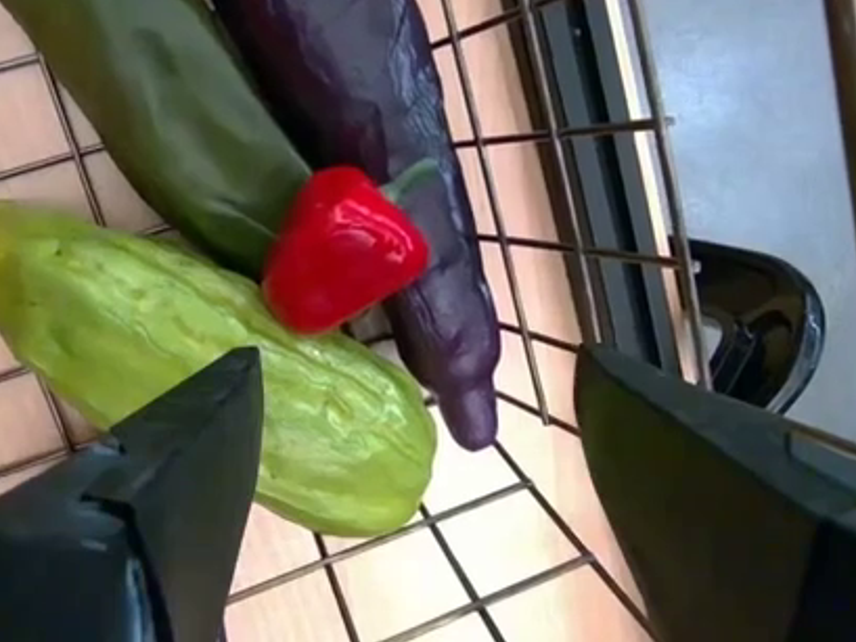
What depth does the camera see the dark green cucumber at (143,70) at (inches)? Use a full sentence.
The estimated depth of the dark green cucumber at (143,70) from the camera is 5.9 in.

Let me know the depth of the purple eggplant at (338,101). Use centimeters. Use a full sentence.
Relative to the camera, the purple eggplant at (338,101) sits at a depth of 15.6 cm.

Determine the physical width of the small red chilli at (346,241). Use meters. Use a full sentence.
Edge to edge, the small red chilli at (346,241) spans 0.036 m.

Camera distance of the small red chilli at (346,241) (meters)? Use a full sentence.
The range from the camera to the small red chilli at (346,241) is 0.141 m.

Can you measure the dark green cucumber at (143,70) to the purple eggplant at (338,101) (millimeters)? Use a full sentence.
In the real scene, the dark green cucumber at (143,70) and the purple eggplant at (338,101) are separated by 44 mm, point to point.

